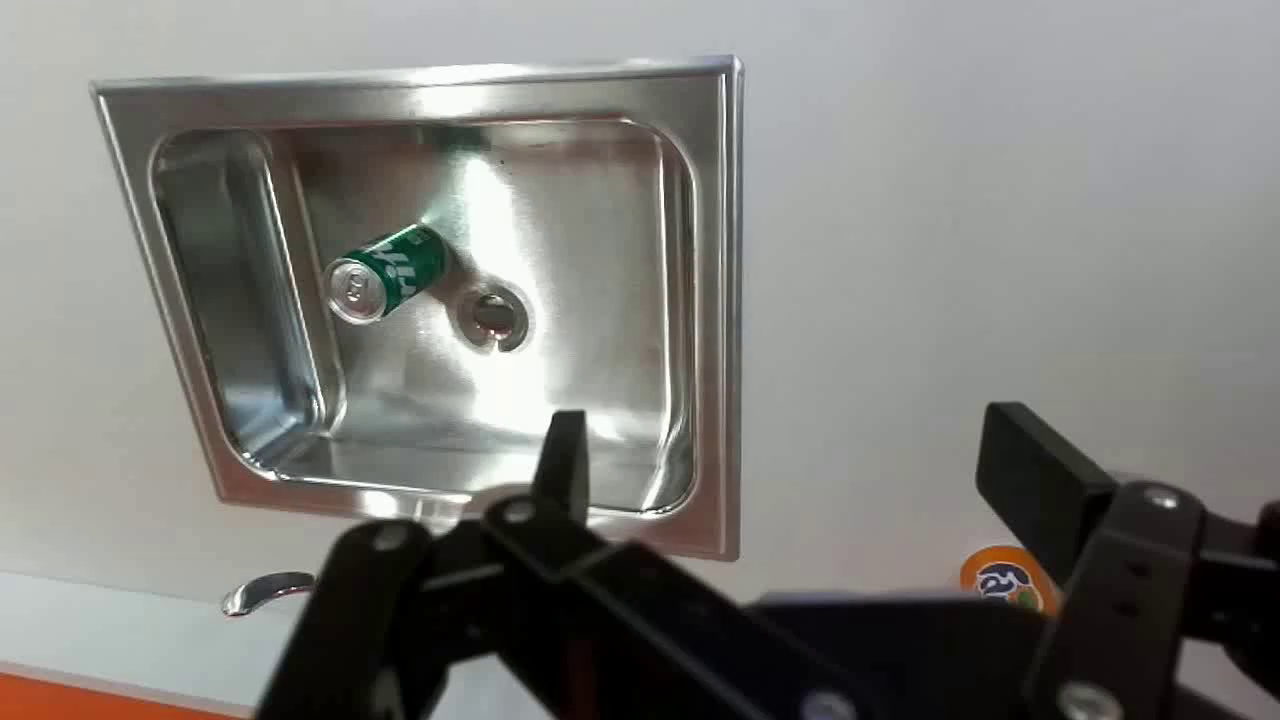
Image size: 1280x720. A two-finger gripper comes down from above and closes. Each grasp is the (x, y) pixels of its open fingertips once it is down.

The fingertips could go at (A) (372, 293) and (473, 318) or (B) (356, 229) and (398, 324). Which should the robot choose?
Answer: B

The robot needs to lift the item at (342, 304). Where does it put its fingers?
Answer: [[351, 238], [403, 319]]

